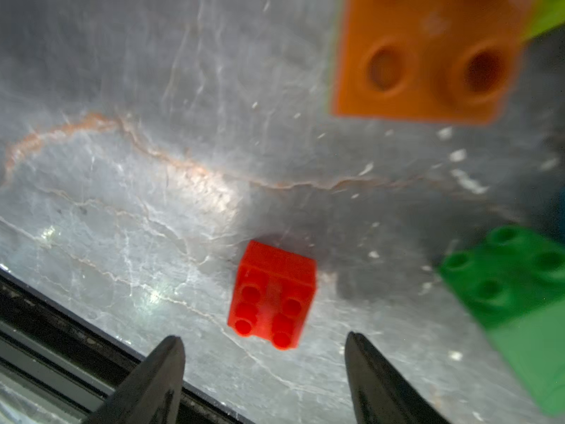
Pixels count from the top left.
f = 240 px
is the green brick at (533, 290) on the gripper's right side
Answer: Yes.
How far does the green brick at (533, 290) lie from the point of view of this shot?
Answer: 0.067 meters.
